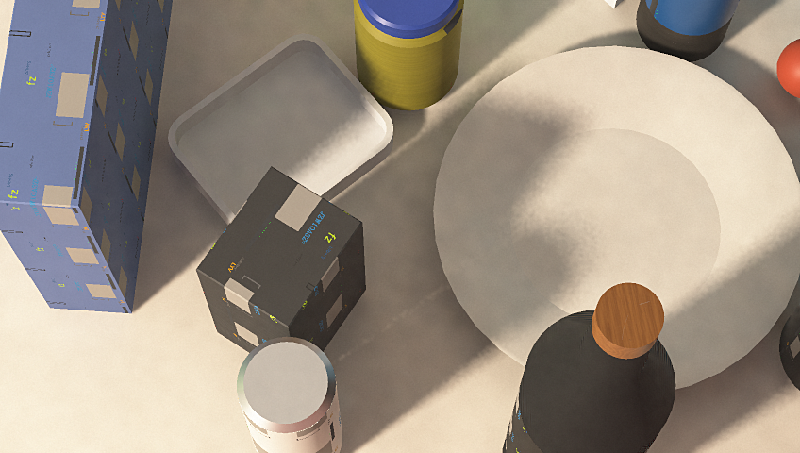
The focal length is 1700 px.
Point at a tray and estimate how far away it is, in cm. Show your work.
Pixel: (282, 127)
Edges: (204, 195), (360, 82)
Apparent span = sqrt((360 - 204)^2 + (195 - 82)^2) = 193 px
Actual span ≈ 12.4 cm
Depth = focal length * actual span / apparent span = 1700 * 12.4 / 193 = 109.2 cm
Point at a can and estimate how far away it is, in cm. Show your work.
Pixel: (290, 398)
Edges: (238, 394), (337, 394)
Apparent span = 337 - 238 = 99 px
Actual span ≈ 5.3 cm
Depth = focal length * actual span / apparent span = 1700 * 5.3 / 99 = 91.0 cm
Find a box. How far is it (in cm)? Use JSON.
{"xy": [284, 267], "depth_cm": 93.4}
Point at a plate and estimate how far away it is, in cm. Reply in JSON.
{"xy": [620, 204], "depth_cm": 107.6}
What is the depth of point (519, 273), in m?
1.058
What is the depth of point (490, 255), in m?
1.058
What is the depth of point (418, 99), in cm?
108.0
